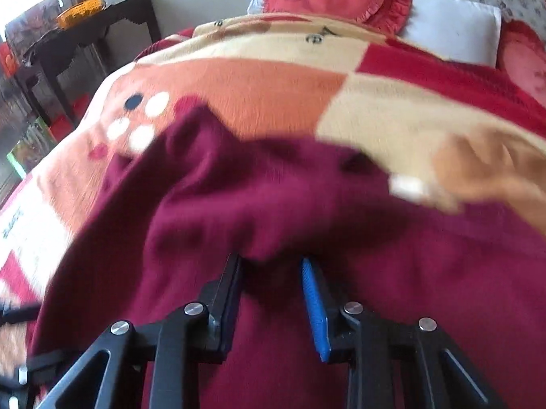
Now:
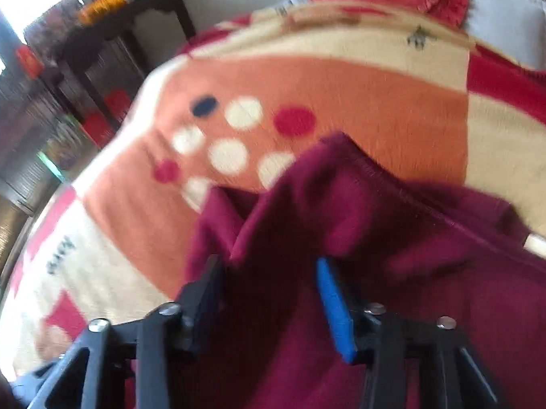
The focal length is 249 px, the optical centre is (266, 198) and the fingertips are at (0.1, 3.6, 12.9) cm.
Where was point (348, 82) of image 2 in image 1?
[238, 75]
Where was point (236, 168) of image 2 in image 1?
[144, 145]
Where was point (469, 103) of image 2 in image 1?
[347, 80]
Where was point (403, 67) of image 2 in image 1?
[291, 59]
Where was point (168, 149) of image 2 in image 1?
[103, 135]
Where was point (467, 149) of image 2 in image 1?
[327, 113]
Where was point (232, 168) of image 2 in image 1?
[141, 145]
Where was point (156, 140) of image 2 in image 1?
[96, 129]
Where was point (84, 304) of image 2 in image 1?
[24, 261]
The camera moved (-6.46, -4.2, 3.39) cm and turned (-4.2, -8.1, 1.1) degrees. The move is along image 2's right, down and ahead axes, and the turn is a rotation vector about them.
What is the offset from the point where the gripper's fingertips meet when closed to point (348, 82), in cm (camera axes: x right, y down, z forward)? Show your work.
Match in image 1: (238, 75)
Lens distortion: too large to triangulate
Depth ≈ 17.4 cm
Right of the camera ≈ 6.5 cm
Down from the camera ≈ -9.2 cm
From the fingertips = (right, down, depth) - fingertips = (6.5, -9.2, 17.4) - (0.1, 3.6, 12.9) = (6.4, -12.8, 4.5) cm
Between the fingers? no
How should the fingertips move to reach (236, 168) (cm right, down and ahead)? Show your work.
Match in image 1: (144, 145)
Lens distortion: too large to triangulate
Depth ≈ 19.3 cm
Right of the camera = (x - centre x) × depth / focal length = (236 - 266) × 19.3 / 249 = -2.3 cm
Down from the camera = (y - centre y) × depth / focal length = (168 - 198) × 19.3 / 249 = -2.3 cm
From the fingertips = (right, down, depth) - fingertips = (-2.3, -2.3, 19.3) - (0.1, 3.6, 12.9) = (-2.4, -5.9, 6.4) cm
Between the fingers? no
